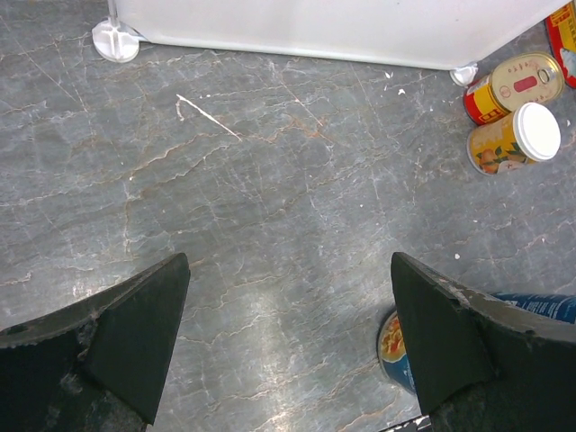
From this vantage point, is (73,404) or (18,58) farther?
(18,58)

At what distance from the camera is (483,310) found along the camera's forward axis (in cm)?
8.4

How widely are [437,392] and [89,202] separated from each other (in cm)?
27.2

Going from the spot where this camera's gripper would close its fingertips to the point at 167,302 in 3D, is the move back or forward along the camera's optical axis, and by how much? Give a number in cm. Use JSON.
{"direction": "back", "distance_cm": 2.6}

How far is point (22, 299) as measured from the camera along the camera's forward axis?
0.809ft

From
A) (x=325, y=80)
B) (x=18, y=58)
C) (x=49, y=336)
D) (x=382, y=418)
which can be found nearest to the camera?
(x=49, y=336)

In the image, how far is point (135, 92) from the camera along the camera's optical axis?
0.983 feet

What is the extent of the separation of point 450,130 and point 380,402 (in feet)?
1.052

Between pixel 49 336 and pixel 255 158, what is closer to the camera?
pixel 49 336

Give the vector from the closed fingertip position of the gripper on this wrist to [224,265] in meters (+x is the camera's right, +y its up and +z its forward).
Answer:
(-0.057, -0.024, 0.154)

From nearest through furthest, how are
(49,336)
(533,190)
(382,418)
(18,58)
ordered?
(49,336)
(18,58)
(382,418)
(533,190)

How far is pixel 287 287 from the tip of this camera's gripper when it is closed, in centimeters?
17.8

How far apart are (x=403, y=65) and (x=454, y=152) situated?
0.399 feet

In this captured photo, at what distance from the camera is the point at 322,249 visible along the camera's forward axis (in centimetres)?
34.1

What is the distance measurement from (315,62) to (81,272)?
298mm

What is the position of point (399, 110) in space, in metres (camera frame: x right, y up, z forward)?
(0.123, 0.122, 0.407)

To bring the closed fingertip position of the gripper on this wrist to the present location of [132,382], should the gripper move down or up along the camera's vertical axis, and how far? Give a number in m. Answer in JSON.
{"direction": "down", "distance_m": 0.027}

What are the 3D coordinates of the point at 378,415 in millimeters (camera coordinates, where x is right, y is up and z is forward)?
(81, -191, 333)

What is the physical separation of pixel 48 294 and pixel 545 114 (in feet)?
1.669

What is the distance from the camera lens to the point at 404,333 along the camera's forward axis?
129 mm

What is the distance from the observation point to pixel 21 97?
267 mm

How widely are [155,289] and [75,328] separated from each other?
3.8 cm

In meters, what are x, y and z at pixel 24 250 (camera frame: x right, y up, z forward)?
(-0.195, -0.026, 0.252)

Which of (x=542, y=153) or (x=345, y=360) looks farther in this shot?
(x=542, y=153)

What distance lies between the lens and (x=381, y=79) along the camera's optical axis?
1.328ft

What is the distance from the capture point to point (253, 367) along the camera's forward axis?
0.298m

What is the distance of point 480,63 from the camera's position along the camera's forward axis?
474 mm
